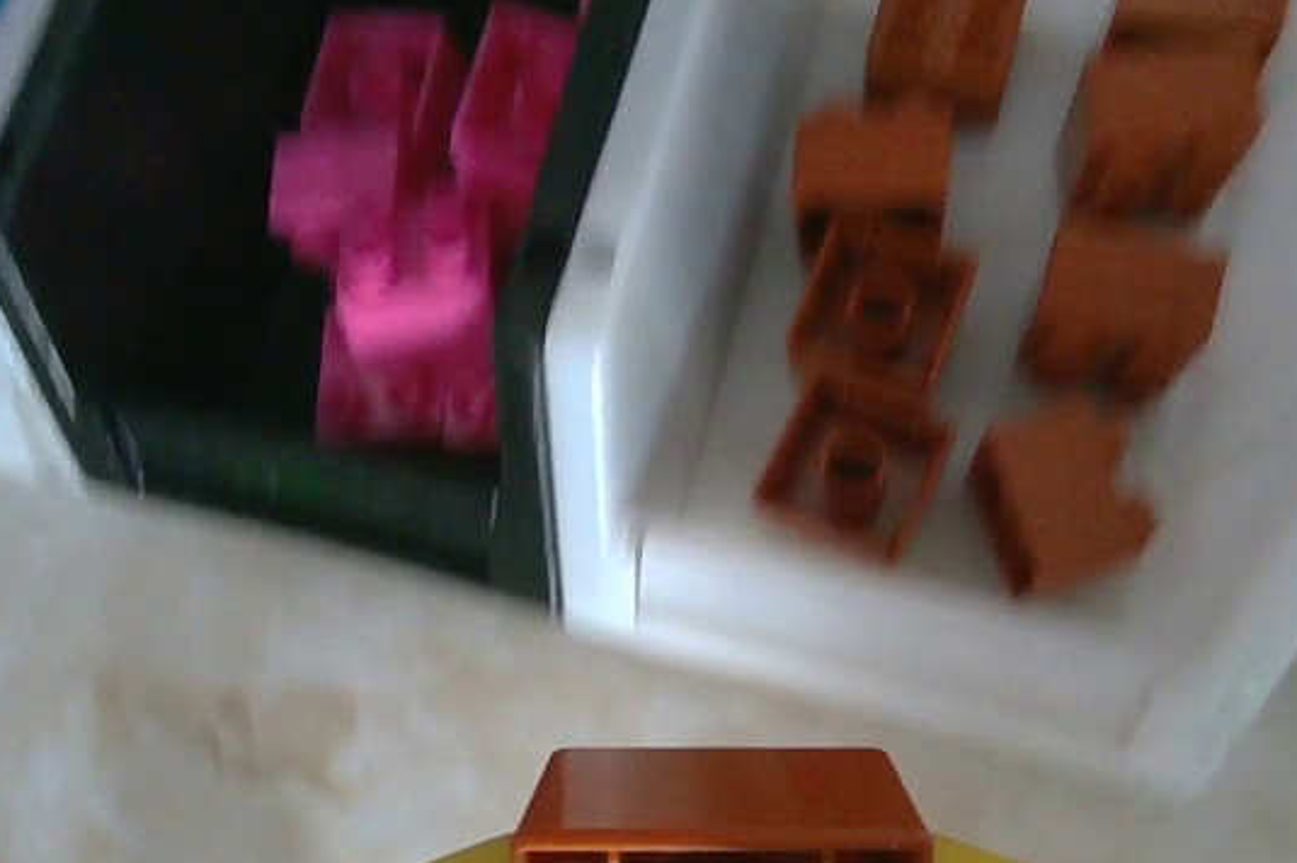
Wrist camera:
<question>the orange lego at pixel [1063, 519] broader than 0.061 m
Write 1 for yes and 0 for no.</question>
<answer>0</answer>
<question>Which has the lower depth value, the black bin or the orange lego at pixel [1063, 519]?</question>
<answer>the orange lego</answer>
